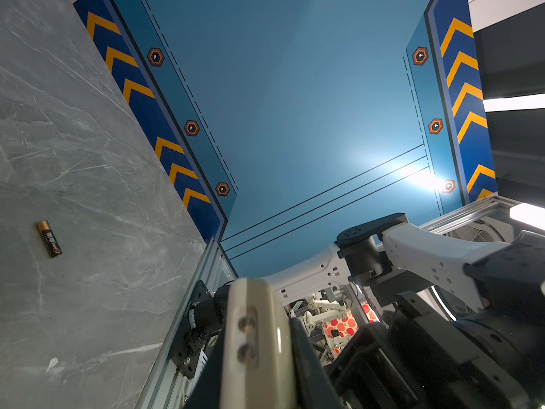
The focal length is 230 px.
**Compute the depth of the surface at (88, 388) in camera coordinates. A rough figure will do.**
254 mm.

**From the camera's viewpoint, is the surface at (51, 233) closer in than the surface at (345, 168)? True or false?**
True.

**Range to the surface at (401, 22)? A rough figure will do.**
627 mm.

**At what distance from the camera does the surface at (14, 146) appear? A rough figure will do.**
272 mm.

